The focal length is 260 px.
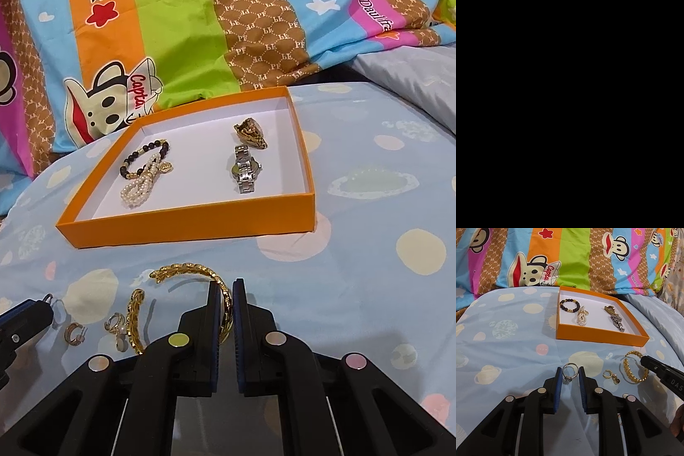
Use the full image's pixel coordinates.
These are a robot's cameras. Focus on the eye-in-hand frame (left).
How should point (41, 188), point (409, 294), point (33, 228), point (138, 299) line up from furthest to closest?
point (41, 188)
point (33, 228)
point (138, 299)
point (409, 294)

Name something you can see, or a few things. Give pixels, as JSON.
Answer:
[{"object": "gold bangle", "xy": [183, 304]}]

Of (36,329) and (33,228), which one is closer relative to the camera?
(36,329)

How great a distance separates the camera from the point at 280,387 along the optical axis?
60 mm

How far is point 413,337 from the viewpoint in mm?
96

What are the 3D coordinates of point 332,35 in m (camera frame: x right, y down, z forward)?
(0.187, -0.342, 0.336)

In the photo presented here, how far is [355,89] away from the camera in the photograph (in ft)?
1.002

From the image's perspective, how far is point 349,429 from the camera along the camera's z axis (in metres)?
0.046

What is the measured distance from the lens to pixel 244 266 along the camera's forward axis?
0.512 ft

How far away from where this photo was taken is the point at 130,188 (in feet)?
0.770

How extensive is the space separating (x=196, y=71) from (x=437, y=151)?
0.395 metres

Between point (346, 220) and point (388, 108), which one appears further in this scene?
point (388, 108)

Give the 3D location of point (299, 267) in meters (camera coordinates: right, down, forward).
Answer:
(0.042, 0.023, 0.145)

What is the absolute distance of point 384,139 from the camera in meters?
0.208

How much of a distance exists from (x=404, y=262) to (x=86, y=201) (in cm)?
27.2

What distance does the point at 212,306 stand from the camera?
9.6cm

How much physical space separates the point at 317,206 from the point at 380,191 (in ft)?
0.170

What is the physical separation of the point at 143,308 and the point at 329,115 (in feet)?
0.884
